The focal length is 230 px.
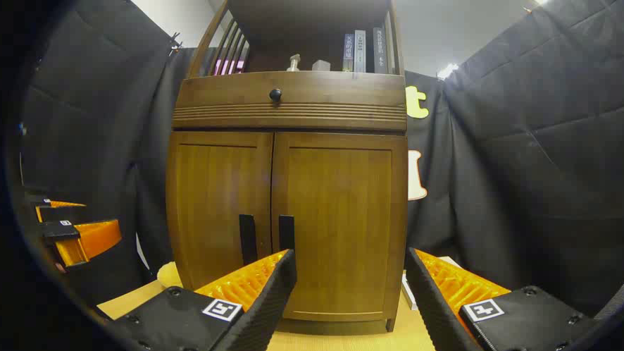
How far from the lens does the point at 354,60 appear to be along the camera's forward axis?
59.4 cm

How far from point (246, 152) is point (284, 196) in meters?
0.129

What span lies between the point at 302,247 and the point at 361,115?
0.332m

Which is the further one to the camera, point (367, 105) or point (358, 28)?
point (358, 28)

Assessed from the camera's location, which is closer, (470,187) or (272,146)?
(272,146)

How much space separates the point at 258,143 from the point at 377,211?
0.286m

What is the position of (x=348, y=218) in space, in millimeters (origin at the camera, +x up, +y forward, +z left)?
(-98, 436, -69)

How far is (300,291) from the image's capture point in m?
0.452

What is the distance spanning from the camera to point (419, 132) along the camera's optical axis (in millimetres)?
1351

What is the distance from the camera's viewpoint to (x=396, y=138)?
42.7 cm

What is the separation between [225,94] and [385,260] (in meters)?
0.542

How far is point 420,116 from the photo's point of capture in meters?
1.391

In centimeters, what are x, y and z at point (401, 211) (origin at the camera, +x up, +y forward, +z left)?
(-8.5, 42.3, -17.5)

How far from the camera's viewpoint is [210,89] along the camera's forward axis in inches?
18.63

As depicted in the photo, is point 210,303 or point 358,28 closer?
point 210,303

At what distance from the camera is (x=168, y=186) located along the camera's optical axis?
1.529 ft

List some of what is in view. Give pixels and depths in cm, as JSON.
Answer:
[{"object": "cabinet", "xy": [288, 103], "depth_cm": 45.6}]

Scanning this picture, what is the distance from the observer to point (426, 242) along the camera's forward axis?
1122mm
